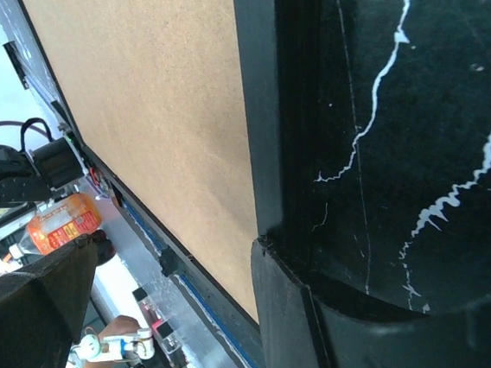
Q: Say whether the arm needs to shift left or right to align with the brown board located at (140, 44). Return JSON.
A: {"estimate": "left"}
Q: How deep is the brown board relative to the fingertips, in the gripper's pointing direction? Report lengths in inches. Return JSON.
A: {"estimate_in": 3.2}
